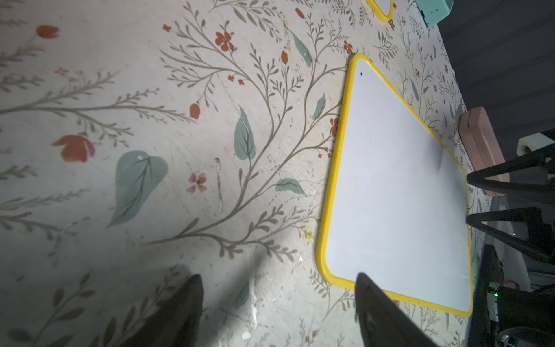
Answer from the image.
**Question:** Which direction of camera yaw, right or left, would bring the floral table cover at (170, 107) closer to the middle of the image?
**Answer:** left

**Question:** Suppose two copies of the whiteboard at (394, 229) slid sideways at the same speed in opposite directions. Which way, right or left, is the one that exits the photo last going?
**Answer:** left

